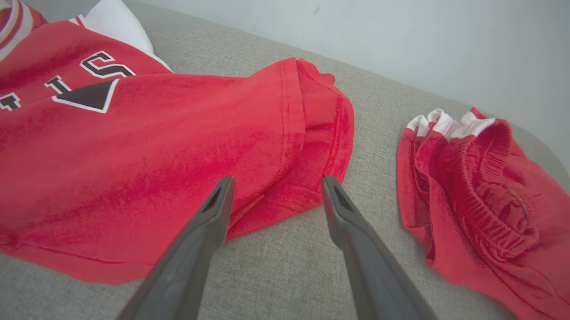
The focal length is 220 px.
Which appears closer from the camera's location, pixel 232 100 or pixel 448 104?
pixel 232 100

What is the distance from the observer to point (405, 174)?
186 mm

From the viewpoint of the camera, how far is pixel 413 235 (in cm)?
15.9

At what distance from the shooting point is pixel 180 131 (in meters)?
0.139

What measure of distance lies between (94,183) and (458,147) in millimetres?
245

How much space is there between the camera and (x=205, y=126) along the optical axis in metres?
0.143

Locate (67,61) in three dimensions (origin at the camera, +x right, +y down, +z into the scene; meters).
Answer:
(-0.170, -0.077, 0.162)

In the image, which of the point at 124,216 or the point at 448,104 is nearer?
the point at 124,216

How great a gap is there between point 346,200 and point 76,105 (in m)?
0.179

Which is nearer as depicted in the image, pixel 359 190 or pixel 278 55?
pixel 359 190

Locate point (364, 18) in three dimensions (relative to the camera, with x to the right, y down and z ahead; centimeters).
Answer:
(13.8, -24.0, 36.4)

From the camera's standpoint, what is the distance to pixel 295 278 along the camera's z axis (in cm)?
13.3

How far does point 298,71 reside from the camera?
217 mm

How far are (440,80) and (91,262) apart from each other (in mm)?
534

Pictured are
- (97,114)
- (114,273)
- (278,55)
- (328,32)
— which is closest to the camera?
(114,273)

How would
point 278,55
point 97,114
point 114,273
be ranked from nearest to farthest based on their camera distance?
point 114,273
point 97,114
point 278,55

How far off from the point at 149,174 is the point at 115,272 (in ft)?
0.184

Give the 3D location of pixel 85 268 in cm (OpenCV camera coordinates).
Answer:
(-10.8, 6.0, 11.4)

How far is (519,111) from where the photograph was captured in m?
0.396

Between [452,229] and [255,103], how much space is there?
170 mm

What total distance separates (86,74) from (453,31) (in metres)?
0.481

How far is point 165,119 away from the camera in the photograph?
145mm

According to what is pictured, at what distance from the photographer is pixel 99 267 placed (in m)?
0.115
